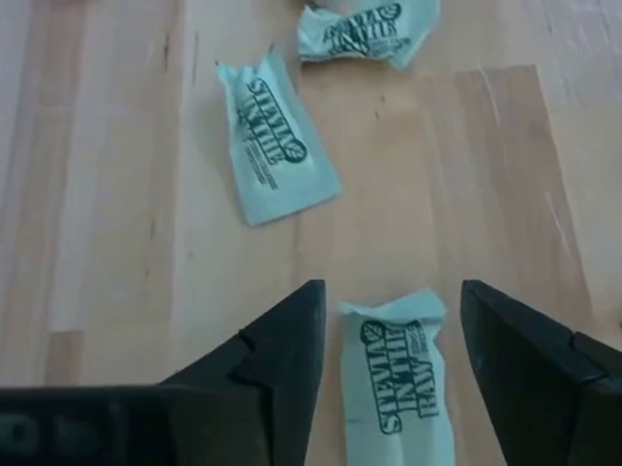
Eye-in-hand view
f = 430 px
The side-to-side move that centers the gripper on the green-and-white sweetener packet at (x=379, y=34) is 0.2 in to the left.
Looking down the gripper's axis, the fingertips are behind the green-and-white sweetener packet at (x=379, y=34) by 2.6 in.
Aiming the end effector at the green-and-white sweetener packet at (x=379, y=34) requires, in the camera image, a move up.
